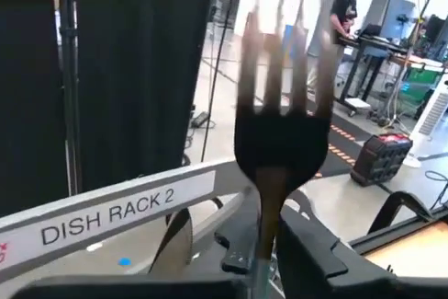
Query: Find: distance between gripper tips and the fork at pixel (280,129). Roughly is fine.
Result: 4 cm
